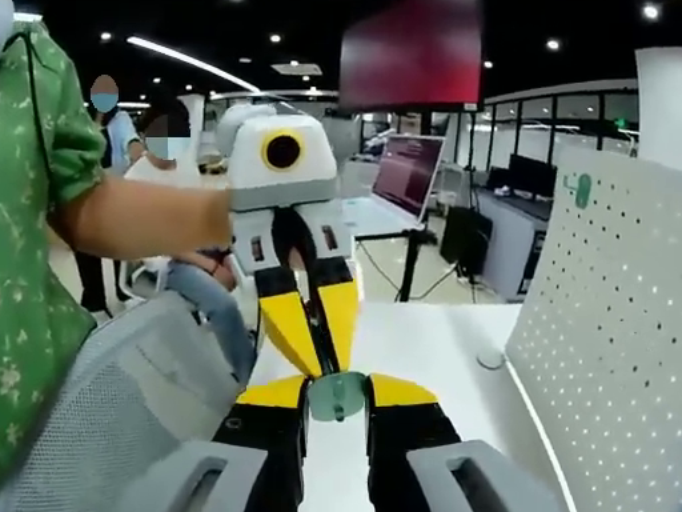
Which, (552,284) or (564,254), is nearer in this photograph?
(564,254)

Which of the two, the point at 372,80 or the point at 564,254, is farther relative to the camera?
the point at 372,80

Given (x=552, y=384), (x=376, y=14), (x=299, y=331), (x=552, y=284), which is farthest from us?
(x=376, y=14)

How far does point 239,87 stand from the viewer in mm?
4787

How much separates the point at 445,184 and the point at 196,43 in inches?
187.01

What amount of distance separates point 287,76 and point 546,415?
20.060 ft

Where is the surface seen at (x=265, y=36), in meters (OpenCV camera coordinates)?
(-1.105, -3.235, 3.121)

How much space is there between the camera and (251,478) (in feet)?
0.149

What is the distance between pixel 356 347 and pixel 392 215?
467 mm

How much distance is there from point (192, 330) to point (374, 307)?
14.68 inches

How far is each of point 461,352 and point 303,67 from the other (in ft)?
18.438

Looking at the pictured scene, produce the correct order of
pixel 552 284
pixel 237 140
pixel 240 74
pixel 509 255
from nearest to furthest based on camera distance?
1. pixel 237 140
2. pixel 552 284
3. pixel 509 255
4. pixel 240 74

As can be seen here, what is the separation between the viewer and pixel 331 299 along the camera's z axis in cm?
14.1

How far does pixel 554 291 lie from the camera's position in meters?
0.314

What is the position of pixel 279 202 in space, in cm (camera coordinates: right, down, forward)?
(-4.3, -3.8, 19.2)

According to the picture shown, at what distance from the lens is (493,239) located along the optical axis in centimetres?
224.6

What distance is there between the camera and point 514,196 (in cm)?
236.4

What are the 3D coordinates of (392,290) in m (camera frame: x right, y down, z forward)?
(0.408, 0.272, 2.212)

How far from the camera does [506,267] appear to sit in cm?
204.6

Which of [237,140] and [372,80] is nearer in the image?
[237,140]

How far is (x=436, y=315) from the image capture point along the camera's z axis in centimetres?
55.7

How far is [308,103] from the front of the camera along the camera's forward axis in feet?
17.107

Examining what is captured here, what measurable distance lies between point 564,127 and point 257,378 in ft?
15.085
